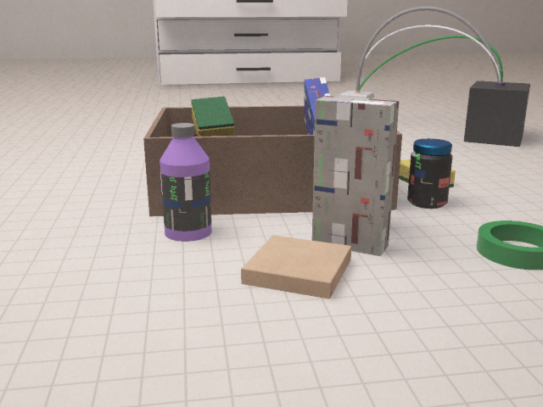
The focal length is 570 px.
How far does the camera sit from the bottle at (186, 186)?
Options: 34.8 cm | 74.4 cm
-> 74.4 cm
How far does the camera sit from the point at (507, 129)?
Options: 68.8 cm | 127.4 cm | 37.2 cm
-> 127.4 cm
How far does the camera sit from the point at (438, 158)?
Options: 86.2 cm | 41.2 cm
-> 86.2 cm
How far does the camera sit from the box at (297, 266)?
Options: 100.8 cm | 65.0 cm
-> 65.0 cm
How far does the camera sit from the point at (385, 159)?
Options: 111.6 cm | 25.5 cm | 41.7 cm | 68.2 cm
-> 68.2 cm
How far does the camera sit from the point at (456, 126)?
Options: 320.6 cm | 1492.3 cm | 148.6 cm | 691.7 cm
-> 148.6 cm
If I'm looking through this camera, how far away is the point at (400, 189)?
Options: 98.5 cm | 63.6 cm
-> 98.5 cm
